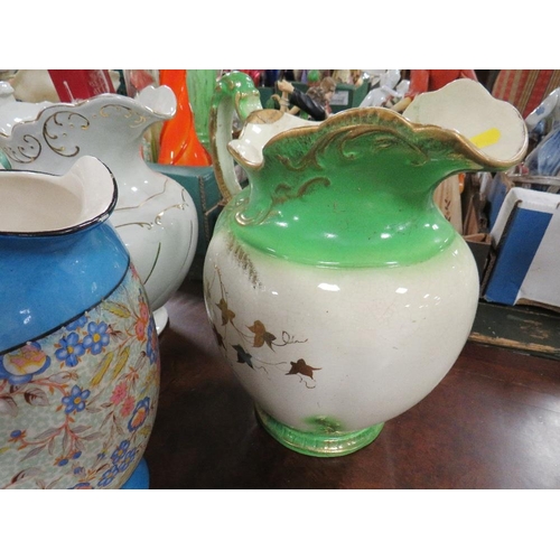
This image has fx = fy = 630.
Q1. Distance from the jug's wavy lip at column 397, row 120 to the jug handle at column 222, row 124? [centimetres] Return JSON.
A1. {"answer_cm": 22.9}

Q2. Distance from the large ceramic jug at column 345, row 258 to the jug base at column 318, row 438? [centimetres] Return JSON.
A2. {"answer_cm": 21.3}

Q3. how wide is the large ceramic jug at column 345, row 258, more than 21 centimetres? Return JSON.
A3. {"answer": true}

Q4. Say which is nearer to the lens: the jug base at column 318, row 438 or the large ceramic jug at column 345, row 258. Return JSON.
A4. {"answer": "large ceramic jug"}

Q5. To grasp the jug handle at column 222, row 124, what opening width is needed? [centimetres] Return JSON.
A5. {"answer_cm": 3.2}

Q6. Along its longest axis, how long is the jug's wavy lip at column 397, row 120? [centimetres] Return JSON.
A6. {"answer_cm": 18.2}

